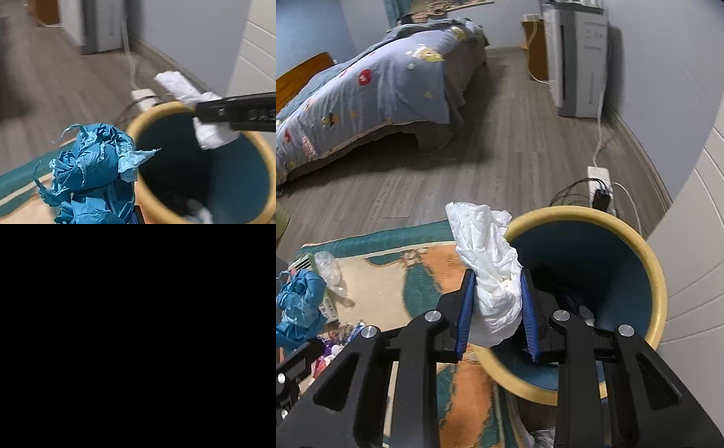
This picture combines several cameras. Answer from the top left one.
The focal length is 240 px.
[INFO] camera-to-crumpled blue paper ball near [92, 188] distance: 10.1 centimetres.
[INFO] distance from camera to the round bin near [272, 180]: 32.4 centimetres.
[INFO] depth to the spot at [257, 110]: 12.1 centimetres.
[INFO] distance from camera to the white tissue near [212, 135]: 20.0 centimetres.
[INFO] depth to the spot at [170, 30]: 97.0 centimetres.
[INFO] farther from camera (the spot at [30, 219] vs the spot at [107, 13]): The spot at [107, 13].
